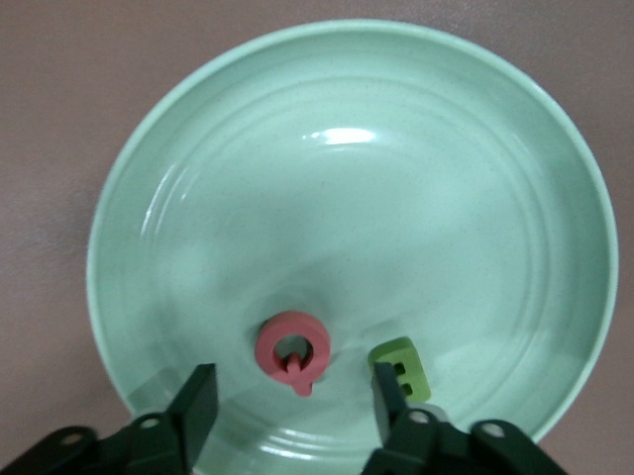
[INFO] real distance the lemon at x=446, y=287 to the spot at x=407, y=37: Not in the image
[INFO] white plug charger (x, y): No white plug charger in view
